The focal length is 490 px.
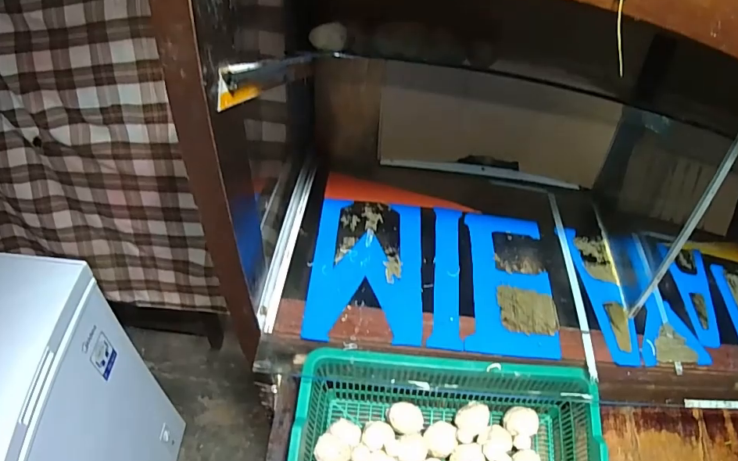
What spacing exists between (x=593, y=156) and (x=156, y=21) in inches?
28.25

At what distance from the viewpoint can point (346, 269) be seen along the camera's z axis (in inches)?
25.62

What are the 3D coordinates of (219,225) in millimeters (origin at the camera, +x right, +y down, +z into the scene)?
(-137, -8, 434)

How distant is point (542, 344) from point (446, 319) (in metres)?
0.129

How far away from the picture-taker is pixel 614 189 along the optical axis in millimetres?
779

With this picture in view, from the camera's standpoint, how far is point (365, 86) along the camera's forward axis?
2.441ft

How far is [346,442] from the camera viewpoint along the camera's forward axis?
55.8 cm

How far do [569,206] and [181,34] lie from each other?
691mm

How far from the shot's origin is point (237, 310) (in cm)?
53.0

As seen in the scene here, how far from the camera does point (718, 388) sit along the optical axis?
548mm

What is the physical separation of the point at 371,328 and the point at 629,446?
1.466 ft

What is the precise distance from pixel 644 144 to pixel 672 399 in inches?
16.93

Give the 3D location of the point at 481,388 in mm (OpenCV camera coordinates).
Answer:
(132, 183, 533)

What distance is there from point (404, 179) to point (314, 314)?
33.9 centimetres

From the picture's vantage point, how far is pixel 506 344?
576 mm

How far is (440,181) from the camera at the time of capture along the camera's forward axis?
840 millimetres

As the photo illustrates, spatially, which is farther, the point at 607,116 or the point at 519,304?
the point at 607,116

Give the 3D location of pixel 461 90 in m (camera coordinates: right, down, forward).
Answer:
(0.146, -0.233, 0.760)

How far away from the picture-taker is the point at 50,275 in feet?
2.797
